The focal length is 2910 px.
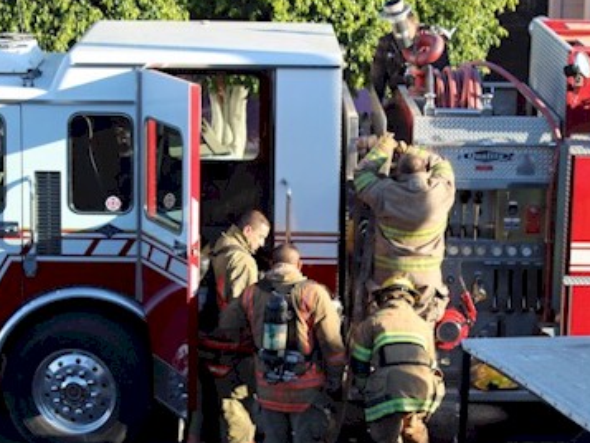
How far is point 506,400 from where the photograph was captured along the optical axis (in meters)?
16.4

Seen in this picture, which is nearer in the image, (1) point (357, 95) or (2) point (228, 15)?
(1) point (357, 95)

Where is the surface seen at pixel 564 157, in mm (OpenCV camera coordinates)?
(1487, -351, 16075)

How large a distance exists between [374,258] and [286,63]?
46.0 inches

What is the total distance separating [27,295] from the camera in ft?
52.8

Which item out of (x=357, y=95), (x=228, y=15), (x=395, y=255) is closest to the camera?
(x=395, y=255)

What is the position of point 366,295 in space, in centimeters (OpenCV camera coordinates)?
(39, 40, 1599)

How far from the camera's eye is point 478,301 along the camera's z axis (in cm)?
1649

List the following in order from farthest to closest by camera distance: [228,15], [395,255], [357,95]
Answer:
1. [228,15]
2. [357,95]
3. [395,255]

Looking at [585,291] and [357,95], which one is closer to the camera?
[585,291]

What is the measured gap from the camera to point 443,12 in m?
24.6

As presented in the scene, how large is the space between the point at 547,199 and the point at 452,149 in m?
0.61

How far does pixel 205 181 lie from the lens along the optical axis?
17.3 m

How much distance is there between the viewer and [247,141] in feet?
55.2

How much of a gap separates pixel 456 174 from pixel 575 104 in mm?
773

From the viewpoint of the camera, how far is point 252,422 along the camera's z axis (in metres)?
16.0

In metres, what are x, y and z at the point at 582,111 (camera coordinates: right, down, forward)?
(1.61, -0.61, 16.28)

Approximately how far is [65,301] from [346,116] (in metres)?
1.88

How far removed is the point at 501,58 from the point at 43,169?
63.8ft

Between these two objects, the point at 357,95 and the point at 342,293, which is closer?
the point at 342,293

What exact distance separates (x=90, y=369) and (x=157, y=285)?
0.68 m

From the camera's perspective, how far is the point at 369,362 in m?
14.6

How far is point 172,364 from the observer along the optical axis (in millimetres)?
15811
